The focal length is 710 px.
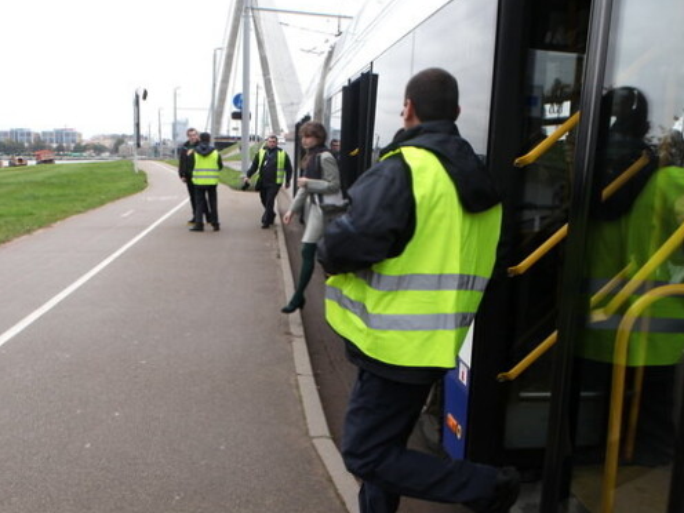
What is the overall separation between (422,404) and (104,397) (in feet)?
10.0

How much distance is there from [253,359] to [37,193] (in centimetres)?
2162

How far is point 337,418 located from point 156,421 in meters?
1.22

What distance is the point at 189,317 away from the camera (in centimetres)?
734

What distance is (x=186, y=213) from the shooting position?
697 inches

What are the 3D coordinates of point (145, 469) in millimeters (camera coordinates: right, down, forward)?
(-1104, 1197, 3956)

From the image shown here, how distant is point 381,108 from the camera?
5.60 m

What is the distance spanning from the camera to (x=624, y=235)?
2183mm

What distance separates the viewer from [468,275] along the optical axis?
263cm

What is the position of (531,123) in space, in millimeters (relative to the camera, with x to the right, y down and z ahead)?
(770, -541, 2946)

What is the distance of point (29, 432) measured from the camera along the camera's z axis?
4.40 meters

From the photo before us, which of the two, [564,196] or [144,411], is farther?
[144,411]

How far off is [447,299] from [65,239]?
38.8 ft

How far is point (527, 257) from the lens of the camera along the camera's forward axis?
9.76ft

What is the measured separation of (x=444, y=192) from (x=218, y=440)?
102 inches

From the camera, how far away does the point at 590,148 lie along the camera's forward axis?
2.21 m

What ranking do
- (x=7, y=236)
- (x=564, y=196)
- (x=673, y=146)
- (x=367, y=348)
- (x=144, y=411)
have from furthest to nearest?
(x=7, y=236)
(x=144, y=411)
(x=564, y=196)
(x=367, y=348)
(x=673, y=146)

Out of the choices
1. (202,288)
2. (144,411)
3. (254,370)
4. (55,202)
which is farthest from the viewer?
(55,202)

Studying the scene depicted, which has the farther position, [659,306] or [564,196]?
[564,196]

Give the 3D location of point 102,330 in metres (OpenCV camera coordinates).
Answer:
(-2.31, 0.71, 6.78)

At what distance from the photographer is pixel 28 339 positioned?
6.40 meters

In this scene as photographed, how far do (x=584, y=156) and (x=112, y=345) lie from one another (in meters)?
5.05

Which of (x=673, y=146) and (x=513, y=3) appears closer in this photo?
(x=673, y=146)
